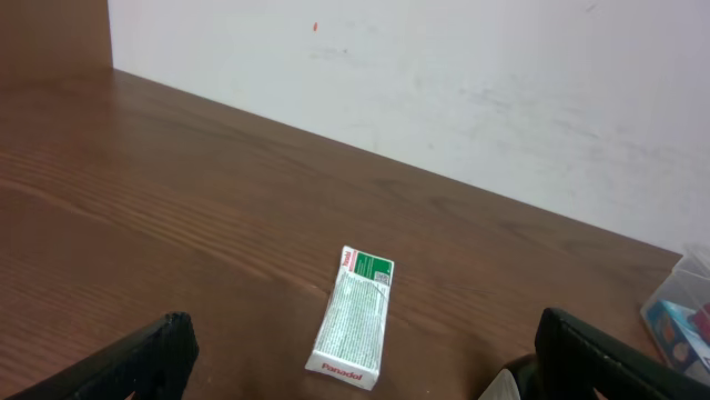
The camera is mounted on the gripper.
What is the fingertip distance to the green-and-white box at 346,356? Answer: I estimate 17.2 cm.
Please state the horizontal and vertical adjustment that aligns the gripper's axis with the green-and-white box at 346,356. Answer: Go 0.8 cm to the left and 13.5 cm down.
